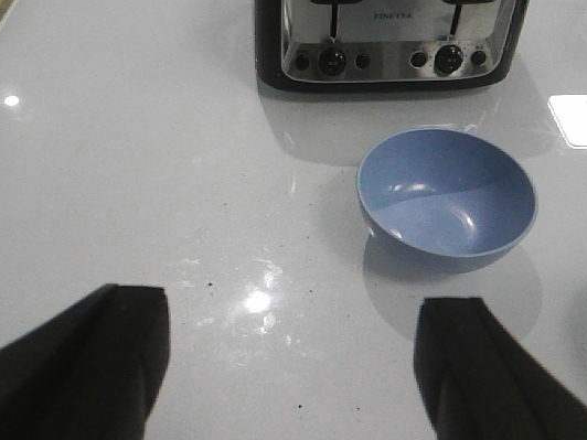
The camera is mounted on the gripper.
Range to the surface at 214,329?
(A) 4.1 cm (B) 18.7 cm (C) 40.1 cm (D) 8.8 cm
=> (C) 40.1 cm
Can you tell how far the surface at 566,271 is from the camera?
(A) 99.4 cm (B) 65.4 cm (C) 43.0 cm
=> (C) 43.0 cm
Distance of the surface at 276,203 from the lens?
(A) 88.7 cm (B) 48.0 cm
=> (B) 48.0 cm
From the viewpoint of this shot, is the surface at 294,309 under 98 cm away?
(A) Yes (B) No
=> (A) Yes
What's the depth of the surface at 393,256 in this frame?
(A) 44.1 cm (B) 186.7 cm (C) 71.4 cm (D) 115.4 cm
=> (A) 44.1 cm
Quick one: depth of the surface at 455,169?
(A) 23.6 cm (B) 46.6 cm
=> (B) 46.6 cm
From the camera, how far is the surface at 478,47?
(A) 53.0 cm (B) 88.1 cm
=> (A) 53.0 cm
